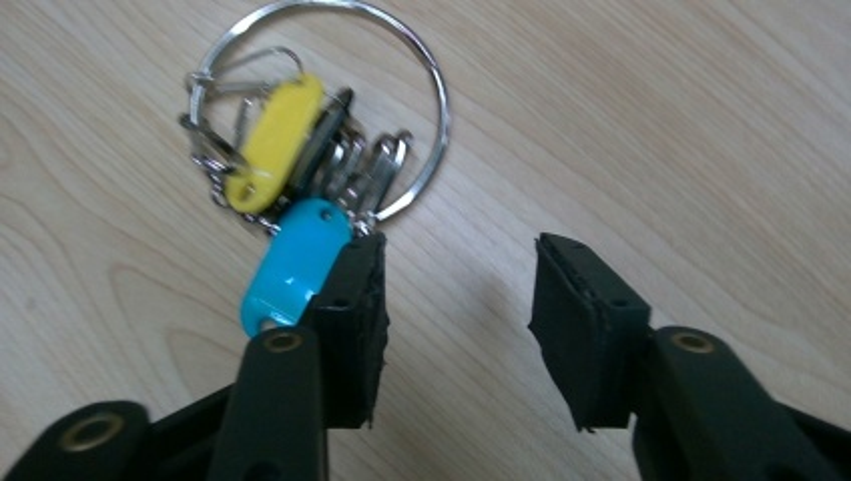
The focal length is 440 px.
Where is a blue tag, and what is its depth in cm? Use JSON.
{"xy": [314, 235], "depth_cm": 12.5}
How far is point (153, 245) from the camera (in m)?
0.138
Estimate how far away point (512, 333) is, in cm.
13.5
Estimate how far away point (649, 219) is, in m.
0.142
